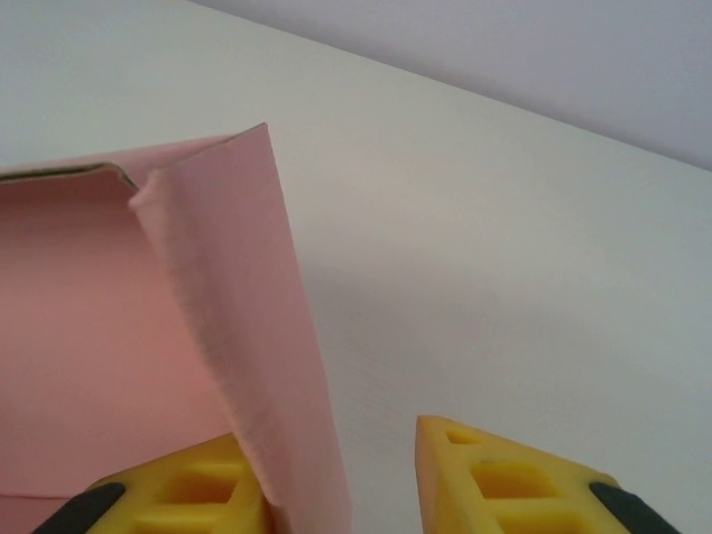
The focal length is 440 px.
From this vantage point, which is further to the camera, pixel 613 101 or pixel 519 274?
pixel 613 101

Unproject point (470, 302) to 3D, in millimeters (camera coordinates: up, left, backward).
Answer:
(-24, -78, -297)

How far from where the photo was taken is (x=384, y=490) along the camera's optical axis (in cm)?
22.2

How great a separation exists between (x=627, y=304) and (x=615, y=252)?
0.049 m

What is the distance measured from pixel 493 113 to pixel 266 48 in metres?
0.254

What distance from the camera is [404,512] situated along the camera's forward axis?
0.711 feet

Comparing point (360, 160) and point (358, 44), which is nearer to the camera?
point (360, 160)

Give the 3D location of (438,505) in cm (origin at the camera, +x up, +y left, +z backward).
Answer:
(-4.0, -1.4, -7.3)

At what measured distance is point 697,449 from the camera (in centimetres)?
24.9

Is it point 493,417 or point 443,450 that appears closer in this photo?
point 443,450

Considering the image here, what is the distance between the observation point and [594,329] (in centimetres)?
29.3

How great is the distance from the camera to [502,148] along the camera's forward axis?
15.91 inches

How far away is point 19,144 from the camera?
1.148 feet

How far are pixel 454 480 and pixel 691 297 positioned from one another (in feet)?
1.118

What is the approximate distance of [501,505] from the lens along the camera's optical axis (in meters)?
0.059

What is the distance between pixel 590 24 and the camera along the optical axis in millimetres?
385

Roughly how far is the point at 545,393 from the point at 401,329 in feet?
0.309

